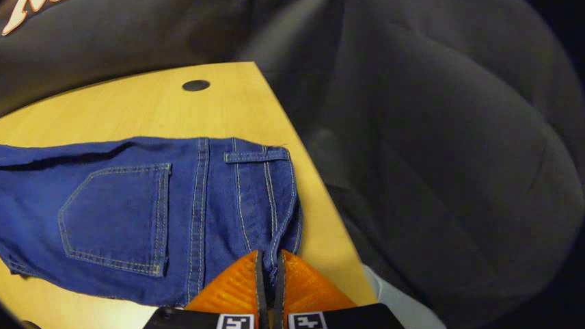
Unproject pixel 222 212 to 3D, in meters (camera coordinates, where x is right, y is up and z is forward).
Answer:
(-0.062, -0.049, 0.185)

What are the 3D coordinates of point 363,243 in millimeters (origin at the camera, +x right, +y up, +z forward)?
(251, -310, 693)

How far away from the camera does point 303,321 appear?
6.5cm

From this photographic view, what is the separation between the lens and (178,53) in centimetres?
43.4

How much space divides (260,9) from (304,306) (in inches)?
25.14

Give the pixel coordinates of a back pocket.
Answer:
[119,218]

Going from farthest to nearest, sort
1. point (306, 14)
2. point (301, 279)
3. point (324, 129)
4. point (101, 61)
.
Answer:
1. point (324, 129)
2. point (306, 14)
3. point (101, 61)
4. point (301, 279)

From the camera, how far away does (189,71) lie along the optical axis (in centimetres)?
44.3

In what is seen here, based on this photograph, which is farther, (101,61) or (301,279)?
(101,61)

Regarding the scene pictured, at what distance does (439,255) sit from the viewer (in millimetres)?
475

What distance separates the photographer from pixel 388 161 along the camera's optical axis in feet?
1.96

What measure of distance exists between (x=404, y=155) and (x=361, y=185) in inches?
7.41

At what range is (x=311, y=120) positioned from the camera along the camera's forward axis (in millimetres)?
748

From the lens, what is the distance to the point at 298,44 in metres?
0.56

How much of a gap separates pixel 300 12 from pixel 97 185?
64.2 centimetres

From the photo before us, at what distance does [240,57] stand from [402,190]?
620 millimetres

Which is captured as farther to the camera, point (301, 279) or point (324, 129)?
point (324, 129)

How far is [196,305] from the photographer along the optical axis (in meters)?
0.07
